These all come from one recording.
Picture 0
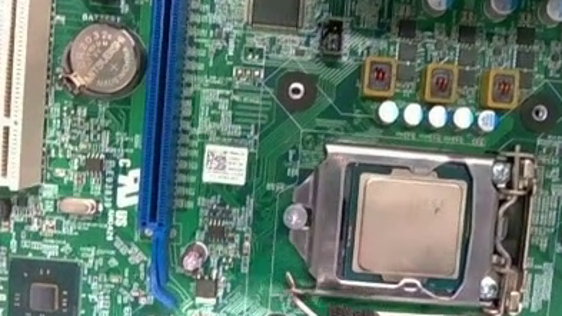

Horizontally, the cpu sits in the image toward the right.
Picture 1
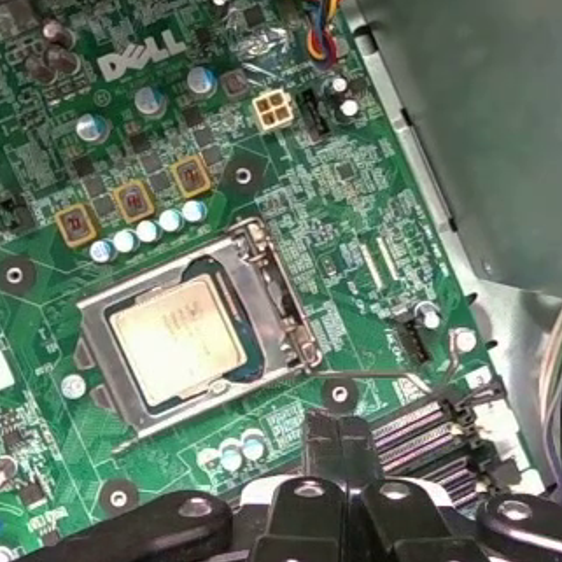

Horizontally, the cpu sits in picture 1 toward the left.
